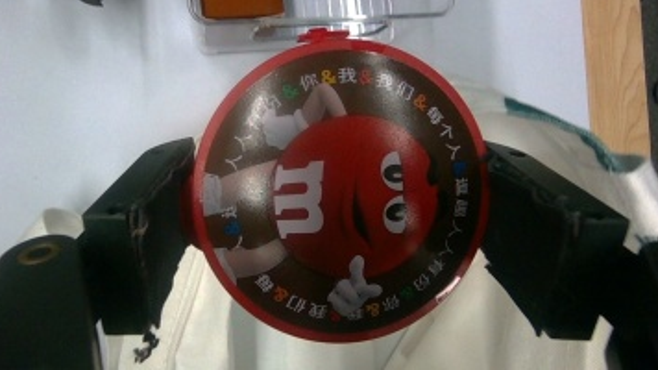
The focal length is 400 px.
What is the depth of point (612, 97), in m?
0.380
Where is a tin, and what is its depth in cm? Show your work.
Pixel: (341, 193)
Edge pixels: (235, 298), (446, 86)
Size in the image = √((446 − 235)² + (298 − 86)²) = 299 px
Actual size ≈ 6.5 cm
Depth = focal length × actual size / size in the image = 400 × 6.5 / 299 = 8.7 cm
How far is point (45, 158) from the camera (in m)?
0.266
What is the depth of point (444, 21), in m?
0.324
